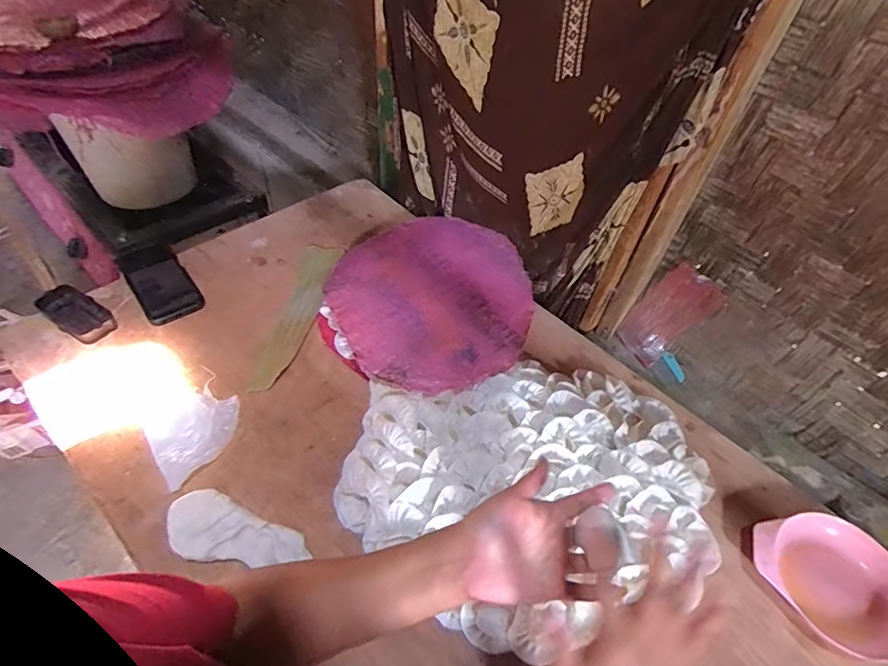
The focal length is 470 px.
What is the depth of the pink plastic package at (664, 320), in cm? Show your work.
Opposite edges: (627, 349), (711, 279)
True size ≈ 18.7 cm
Size in the image = √((711 − 627)² + (349 − 279)²) = 109 px
Depth = focal length × true size ÷ size in the image = 470 × 18.7 ÷ 109 = 80.6 cm
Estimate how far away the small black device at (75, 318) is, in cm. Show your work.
Opposite edges: (45, 291), (105, 336)
True size ≈ 10.6 cm
Size in the image = √((105 − 45)² + (336 − 291)²) = 75 px
Depth = focal length × true size ÷ size in the image = 470 × 10.6 ÷ 75 = 66.4 cm
